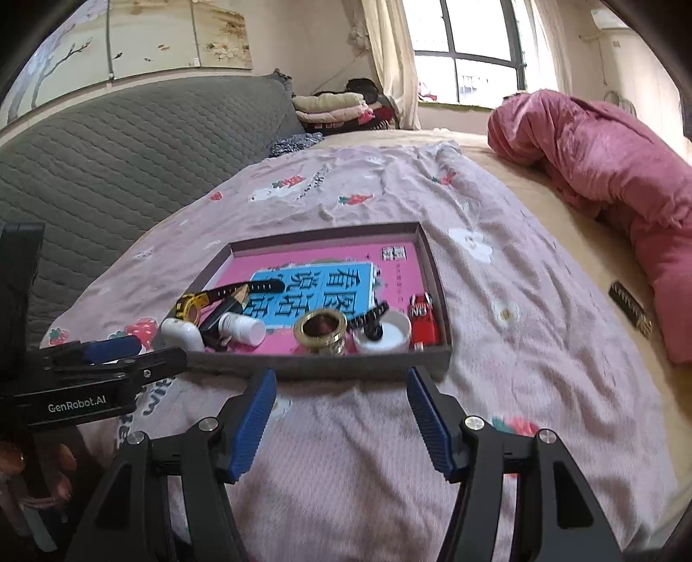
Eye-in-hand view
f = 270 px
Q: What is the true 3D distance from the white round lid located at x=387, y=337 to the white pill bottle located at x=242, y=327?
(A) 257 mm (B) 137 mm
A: (B)
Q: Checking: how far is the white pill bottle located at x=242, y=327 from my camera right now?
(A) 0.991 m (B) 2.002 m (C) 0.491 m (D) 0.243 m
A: (D)
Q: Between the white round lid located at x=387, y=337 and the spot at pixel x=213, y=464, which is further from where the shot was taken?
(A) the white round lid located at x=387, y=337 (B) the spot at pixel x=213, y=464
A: (A)
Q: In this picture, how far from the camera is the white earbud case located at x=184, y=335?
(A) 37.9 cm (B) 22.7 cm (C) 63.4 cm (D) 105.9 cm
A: (B)
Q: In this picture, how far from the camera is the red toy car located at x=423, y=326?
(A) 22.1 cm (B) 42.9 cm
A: (A)
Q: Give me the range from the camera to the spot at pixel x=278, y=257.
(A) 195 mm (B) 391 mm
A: (B)
